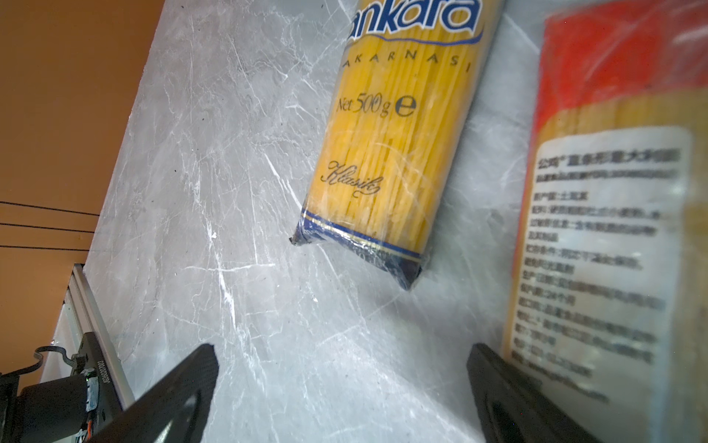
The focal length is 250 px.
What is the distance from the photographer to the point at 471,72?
112 millimetres

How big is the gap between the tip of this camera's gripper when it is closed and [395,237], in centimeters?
4.9

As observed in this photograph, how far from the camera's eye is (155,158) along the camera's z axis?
35.7 centimetres

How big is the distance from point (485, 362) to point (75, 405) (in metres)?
0.46

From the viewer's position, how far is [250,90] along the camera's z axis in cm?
24.6

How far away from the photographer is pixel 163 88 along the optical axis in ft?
1.28

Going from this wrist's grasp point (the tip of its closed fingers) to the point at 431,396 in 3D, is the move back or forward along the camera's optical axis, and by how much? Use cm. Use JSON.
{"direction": "forward", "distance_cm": 2.1}

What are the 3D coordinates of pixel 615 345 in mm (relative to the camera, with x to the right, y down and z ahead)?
(73, 33, 67)

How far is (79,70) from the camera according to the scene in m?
0.43

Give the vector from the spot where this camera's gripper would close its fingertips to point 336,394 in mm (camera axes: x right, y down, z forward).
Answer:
(-4, 46, 48)

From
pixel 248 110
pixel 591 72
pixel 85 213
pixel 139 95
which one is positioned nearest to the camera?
pixel 591 72

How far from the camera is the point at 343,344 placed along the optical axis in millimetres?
145

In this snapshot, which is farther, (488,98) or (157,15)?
(157,15)

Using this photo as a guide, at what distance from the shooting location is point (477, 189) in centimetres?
11.9

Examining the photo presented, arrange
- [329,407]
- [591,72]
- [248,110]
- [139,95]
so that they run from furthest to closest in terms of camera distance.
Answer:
[139,95], [248,110], [329,407], [591,72]

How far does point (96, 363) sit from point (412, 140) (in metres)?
0.48

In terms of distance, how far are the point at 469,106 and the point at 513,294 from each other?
0.08 m

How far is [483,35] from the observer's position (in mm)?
113

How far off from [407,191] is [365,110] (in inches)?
1.76

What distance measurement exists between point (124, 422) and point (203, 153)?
0.880 feet

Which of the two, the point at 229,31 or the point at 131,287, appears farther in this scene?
the point at 131,287

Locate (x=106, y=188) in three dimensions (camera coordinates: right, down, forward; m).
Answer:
(-0.483, -0.048, 0.501)

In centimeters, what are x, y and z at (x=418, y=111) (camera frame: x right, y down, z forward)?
(3.3, -4.3, 11.2)

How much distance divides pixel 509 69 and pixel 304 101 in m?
0.14

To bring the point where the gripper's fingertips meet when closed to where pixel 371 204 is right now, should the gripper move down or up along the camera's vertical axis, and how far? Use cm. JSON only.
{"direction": "up", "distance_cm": 5.5}

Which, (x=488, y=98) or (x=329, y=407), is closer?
(x=488, y=98)

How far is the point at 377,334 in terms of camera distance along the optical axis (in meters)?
0.14
